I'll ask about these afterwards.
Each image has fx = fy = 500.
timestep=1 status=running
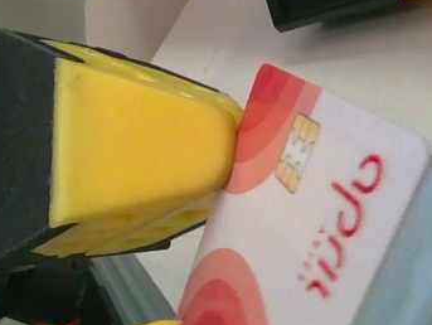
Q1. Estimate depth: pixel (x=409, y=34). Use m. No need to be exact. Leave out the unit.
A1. 0.31

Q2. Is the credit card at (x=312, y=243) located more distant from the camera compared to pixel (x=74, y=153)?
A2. Nope.

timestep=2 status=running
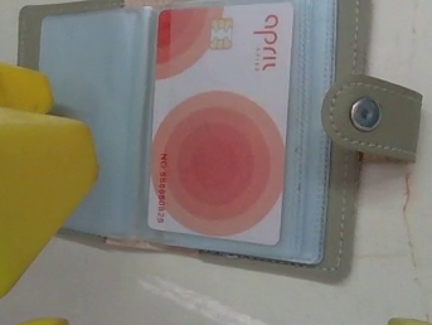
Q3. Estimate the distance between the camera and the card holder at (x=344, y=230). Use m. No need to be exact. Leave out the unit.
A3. 0.17

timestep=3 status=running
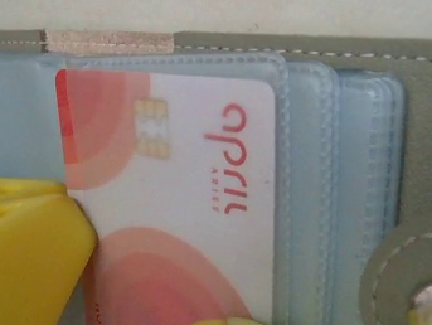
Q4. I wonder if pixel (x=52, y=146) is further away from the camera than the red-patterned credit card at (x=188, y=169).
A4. Yep.

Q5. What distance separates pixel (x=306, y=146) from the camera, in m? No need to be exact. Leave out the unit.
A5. 0.07

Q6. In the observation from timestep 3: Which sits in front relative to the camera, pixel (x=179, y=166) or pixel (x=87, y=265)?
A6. pixel (x=179, y=166)

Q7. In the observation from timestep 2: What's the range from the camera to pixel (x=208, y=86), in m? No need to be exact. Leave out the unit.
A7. 0.19

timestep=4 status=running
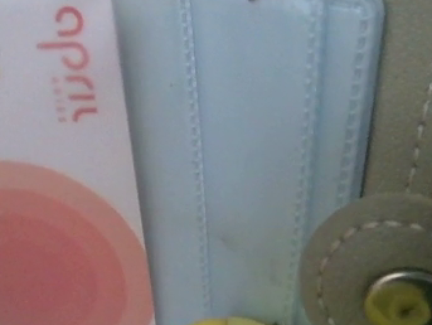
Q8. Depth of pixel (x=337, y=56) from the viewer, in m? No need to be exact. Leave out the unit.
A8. 0.07

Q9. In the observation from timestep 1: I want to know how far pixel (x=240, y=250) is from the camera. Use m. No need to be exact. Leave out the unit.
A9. 0.08

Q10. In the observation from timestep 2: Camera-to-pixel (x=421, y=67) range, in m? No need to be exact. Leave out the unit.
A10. 0.16

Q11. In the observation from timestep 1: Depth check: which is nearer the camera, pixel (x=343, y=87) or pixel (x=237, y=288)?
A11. pixel (x=237, y=288)

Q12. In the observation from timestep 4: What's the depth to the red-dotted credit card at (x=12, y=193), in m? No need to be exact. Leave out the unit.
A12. 0.10

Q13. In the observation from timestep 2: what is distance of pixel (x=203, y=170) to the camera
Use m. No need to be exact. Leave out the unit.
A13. 0.19

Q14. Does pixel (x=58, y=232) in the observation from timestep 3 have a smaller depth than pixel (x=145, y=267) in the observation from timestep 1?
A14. Yep.

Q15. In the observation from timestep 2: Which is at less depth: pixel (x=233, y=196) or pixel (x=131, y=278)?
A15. pixel (x=233, y=196)

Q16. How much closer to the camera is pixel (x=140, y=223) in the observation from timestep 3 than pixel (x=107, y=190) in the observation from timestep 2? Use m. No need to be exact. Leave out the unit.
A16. 0.11

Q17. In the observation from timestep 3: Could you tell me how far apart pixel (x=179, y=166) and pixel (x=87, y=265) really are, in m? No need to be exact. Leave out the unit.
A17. 0.04

